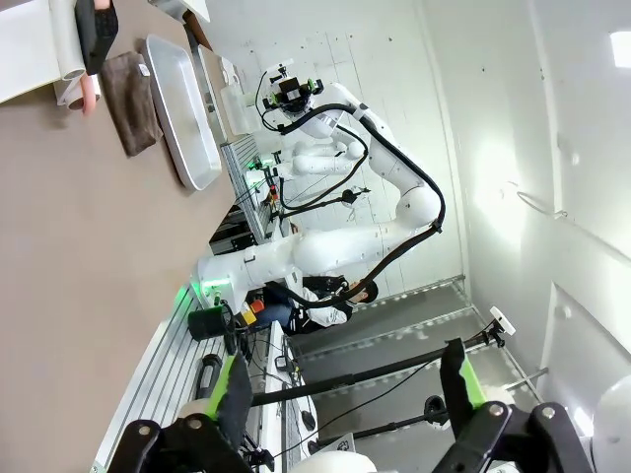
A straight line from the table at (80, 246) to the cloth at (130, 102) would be 1 ft long.
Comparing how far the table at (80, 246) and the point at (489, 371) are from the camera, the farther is the point at (489, 371).
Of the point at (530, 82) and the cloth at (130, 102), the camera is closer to the cloth at (130, 102).
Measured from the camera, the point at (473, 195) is 11 ft away.
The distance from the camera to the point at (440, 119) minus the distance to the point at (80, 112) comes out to 10 ft.
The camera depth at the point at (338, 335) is 13 ft.
